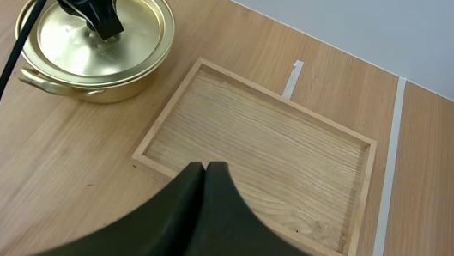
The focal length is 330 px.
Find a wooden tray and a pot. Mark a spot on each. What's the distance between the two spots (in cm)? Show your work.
Wooden tray: at (300, 168), depth: about 40.6 cm
Pot: at (74, 64), depth: about 34.8 cm
Gap across the image: about 27.7 cm
Depth gap = 40.6 - 34.8 = 5.8 cm
Straight-line distance = sqrt(gap across the image^2 + depth gap^2) = sqrt(27.7^2 + 5.8^2) = 28.3 cm
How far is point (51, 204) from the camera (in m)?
0.337
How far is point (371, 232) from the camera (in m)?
0.390
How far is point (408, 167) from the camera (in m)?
0.447
